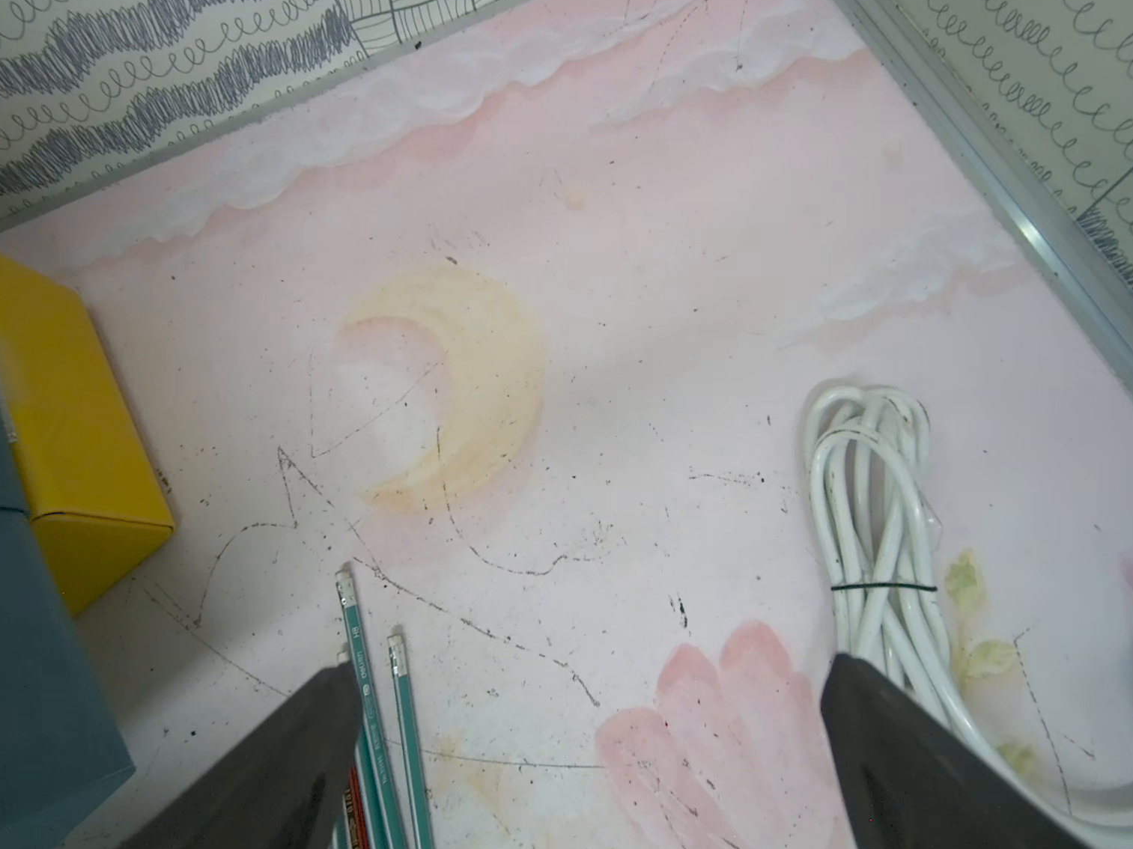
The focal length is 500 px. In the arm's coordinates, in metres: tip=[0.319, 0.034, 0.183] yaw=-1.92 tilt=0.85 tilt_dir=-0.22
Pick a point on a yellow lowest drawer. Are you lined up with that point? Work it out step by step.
Yellow lowest drawer: pixel (101, 518)
Spot straight below the gripper: (638, 648)
Error right in the picture ≈ -0.272 m
Error up in the picture ≈ 0.055 m
Picture right, in the arm's axes = (cos(yaw), sin(yaw)) = (cos(-1.92), sin(-1.92)) = (-0.342, -0.940)
Picture up, in the arm's axes = (-sin(yaw), cos(yaw)) = (0.940, -0.342)
Move = error right * picture right + error up * picture up = -0.272 * (-0.342, -0.940) + 0.055 * (0.940, -0.342) = (0.145, 0.237) m
Goal = tip + move = (0.319, 0.034) + (0.145, 0.237) = (0.464, 0.271) m
Length of the move = sqrt(0.145^2 + 0.237^2) = 0.278 m
Lined up (within 0.02 m)? 0.278 >= 0.02, so no
